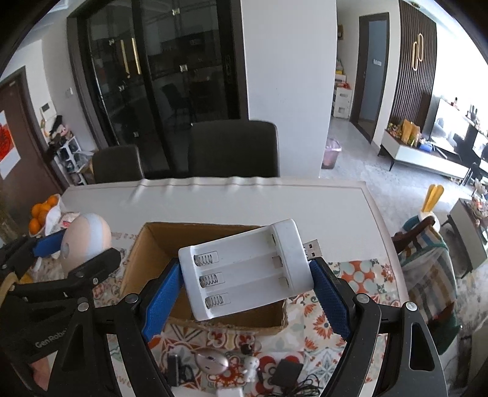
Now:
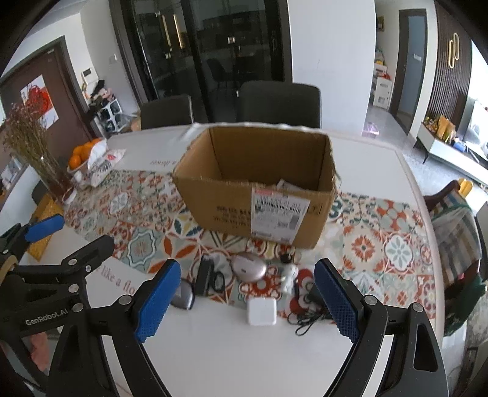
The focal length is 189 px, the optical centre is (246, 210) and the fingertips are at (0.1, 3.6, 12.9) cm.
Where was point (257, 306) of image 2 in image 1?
[225, 395]
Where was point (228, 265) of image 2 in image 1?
[193, 358]
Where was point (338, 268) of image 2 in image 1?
[299, 350]
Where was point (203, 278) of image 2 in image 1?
[173, 371]
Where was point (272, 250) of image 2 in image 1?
[232, 342]
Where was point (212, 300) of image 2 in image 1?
[185, 387]
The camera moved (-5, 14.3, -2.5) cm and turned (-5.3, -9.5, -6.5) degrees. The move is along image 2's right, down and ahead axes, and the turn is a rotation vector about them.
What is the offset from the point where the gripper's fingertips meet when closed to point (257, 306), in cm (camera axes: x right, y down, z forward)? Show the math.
Same point in image 1: (225, 395)
Lens distortion: too large to triangulate
Depth ≈ 25.5 cm
Right of the camera ≈ 1.6 cm
Down from the camera ≈ 14.3 cm
Offset = (right, down, depth) − fingertips = (1.6, 14.3, 25.5) − (0.1, 3.6, 12.9) = (1.5, 10.7, 12.6) cm
Would closing now pinch that exact spot? no
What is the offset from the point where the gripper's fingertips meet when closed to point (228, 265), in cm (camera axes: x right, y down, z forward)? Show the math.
Same point in image 1: (193, 358)
Lens distortion: too large to triangulate
Depth ≈ 33.2 cm
Right of the camera ≈ -3.3 cm
Down from the camera ≈ 10.0 cm
Offset = (right, down, depth) − fingertips = (-3.3, 10.0, 33.2) − (0.1, 3.6, 12.9) = (-3.4, 6.4, 20.3) cm
Would closing now pinch that exact spot? no
